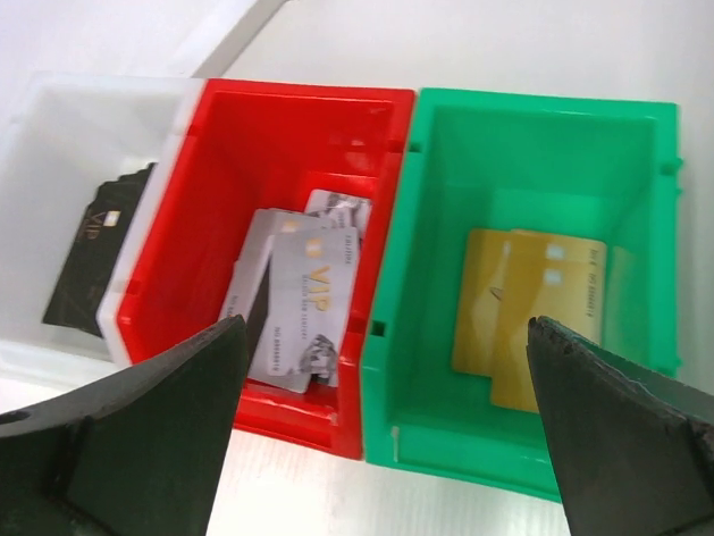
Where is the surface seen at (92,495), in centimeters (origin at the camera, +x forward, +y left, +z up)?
(7.6, 4.0, -3.4)

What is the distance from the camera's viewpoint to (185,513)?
108 millimetres

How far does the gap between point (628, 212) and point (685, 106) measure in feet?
0.372

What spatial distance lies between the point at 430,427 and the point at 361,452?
3.8cm

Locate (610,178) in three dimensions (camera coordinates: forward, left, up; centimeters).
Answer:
(24.5, -13.1, 4.6)

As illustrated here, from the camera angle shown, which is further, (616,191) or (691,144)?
(691,144)

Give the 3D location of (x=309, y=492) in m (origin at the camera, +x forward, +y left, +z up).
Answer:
(0.265, 0.025, -0.121)

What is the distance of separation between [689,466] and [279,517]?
241 mm

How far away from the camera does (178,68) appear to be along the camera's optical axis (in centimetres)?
37.3

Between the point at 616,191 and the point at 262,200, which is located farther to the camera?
the point at 262,200

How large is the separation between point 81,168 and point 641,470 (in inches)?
14.45

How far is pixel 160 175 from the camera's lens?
10.40 inches

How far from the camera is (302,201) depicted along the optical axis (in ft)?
1.066

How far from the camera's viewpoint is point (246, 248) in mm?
311

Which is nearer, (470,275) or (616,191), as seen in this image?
(616,191)

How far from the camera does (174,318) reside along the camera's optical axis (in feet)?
0.863

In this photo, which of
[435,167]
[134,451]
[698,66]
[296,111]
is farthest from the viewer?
[698,66]

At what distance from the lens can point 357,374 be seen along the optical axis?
0.679 ft

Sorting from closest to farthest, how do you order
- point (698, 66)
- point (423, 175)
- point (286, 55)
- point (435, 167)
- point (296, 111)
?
point (423, 175), point (435, 167), point (296, 111), point (698, 66), point (286, 55)

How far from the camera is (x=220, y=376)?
129mm

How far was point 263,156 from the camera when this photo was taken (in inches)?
12.08

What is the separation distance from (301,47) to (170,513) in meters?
0.355

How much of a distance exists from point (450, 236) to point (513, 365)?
8.3cm
